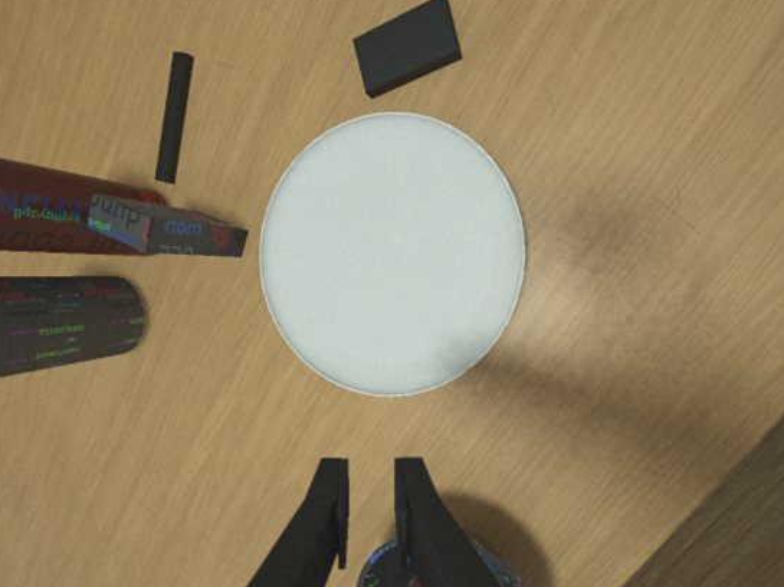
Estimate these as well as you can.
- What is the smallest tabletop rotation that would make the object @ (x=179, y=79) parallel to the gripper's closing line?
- 75 deg
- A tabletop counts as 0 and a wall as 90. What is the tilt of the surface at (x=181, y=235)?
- 90 deg
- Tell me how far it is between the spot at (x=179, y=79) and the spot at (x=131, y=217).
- 14.0 centimeters
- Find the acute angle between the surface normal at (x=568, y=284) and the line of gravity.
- 0 deg
